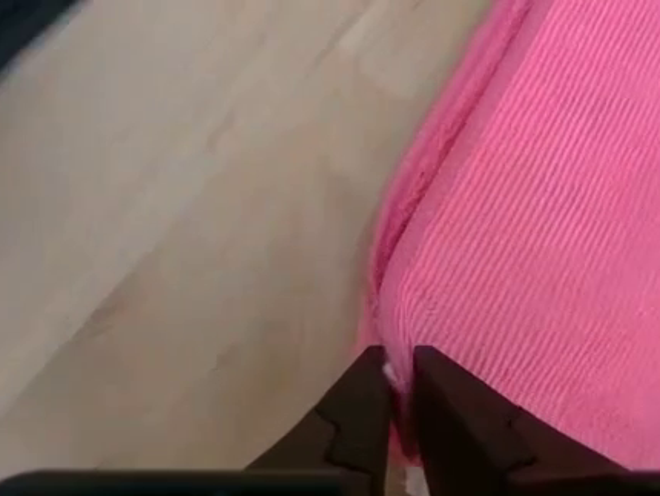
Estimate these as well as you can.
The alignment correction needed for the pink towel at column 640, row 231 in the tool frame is 6.4 centimetres right and 2.1 centimetres up.
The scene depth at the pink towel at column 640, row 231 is 13.2 centimetres.
